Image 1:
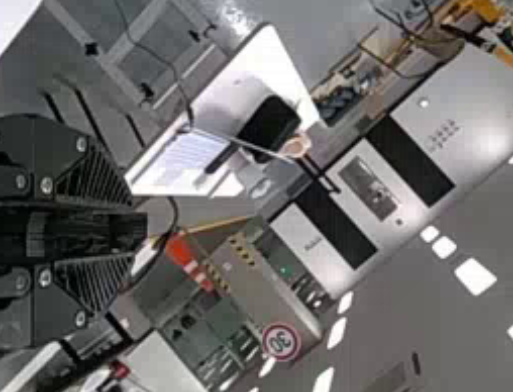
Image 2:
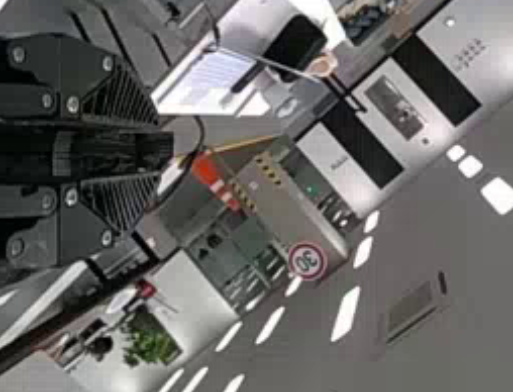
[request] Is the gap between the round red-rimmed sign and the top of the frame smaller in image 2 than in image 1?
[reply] yes
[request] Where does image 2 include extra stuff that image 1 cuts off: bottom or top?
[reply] bottom
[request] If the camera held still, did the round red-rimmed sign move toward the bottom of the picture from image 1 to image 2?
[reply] no
